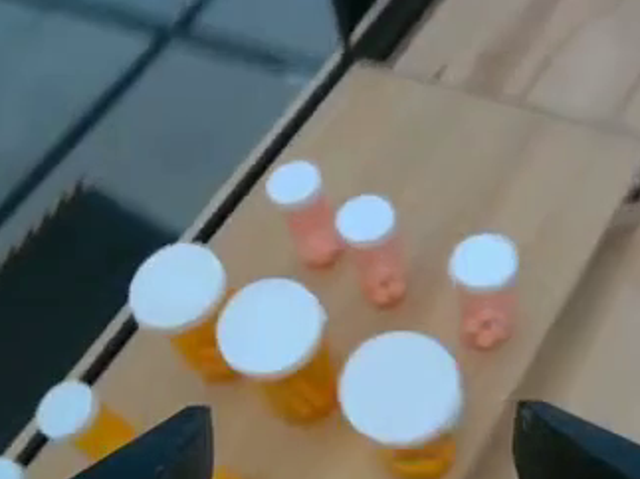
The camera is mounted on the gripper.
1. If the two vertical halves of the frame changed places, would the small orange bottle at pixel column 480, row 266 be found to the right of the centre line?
no
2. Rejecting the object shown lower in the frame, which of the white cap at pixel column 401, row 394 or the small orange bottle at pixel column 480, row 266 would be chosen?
the small orange bottle
